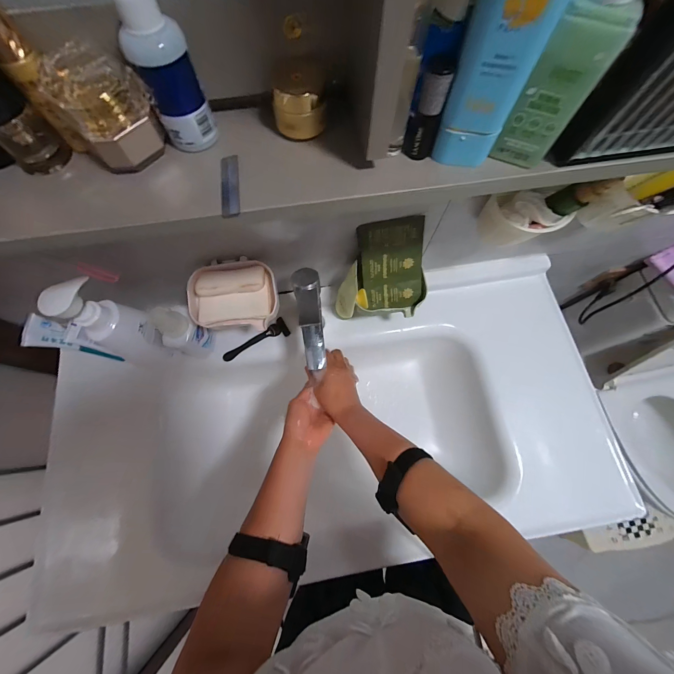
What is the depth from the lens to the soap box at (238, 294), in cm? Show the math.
Opposite edges: (186, 296), (278, 296)
True size parallel to the image plane ≈ 14.2 cm
Size in the image = 278 - 186 = 92 px
Focal length ≈ 290 px
Distance from the camera = focal length · true size / size in the image = 290 · 14.2 / 92 = 44.8 cm
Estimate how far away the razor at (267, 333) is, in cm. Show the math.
Opposite edges: (226, 362), (285, 323)
True size parallel to the image plane ≈ 14.0 cm
Size in the image = √((285 - 226)² + (362 - 323)²) = 71 px
Distance from the camera = focal length · true size / size in the image = 290 · 14.0 / 71 = 57.2 cm
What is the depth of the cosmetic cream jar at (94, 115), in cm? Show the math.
Opposite edges: (58, 48), (151, 163)
True size parallel to the image plane ≈ 10.2 cm
Size in the image = √((151 - 58)² + (163 - 48)²) = 148 px
Distance from the camera = focal length · true size / size in the image = 290 · 10.2 / 148 = 20.0 cm
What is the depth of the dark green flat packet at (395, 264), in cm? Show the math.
Opposite edges: (410, 215), (411, 314)
True size parallel to the image plane ≈ 16.1 cm
Size in the image = √((411 - 410)² + (314 - 215)²) = 99 px
Distance from the camera = focal length · true size / size in the image = 290 · 16.1 / 99 = 47.2 cm
